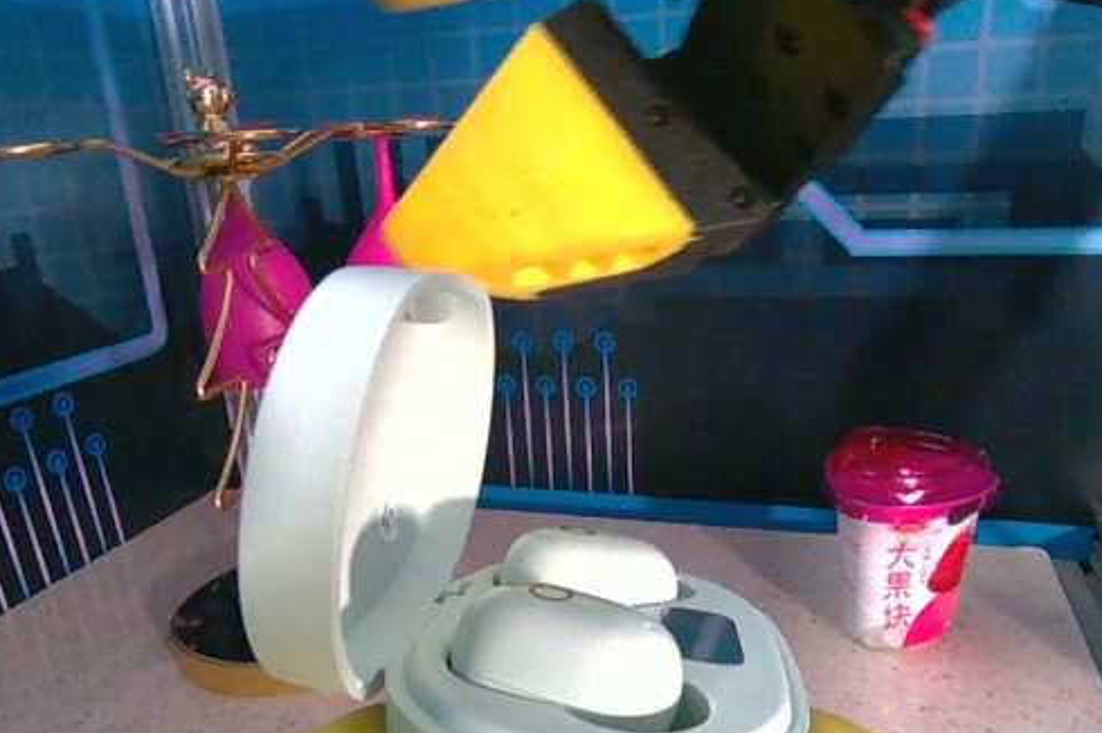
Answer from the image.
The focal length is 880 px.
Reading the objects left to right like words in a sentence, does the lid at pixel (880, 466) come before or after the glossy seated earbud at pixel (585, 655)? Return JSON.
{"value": "after"}
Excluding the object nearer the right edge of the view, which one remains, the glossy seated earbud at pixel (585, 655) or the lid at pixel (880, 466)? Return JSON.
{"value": "the glossy seated earbud"}
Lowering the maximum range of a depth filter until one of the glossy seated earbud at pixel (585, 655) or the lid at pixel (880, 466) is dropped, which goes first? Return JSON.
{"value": "the lid"}
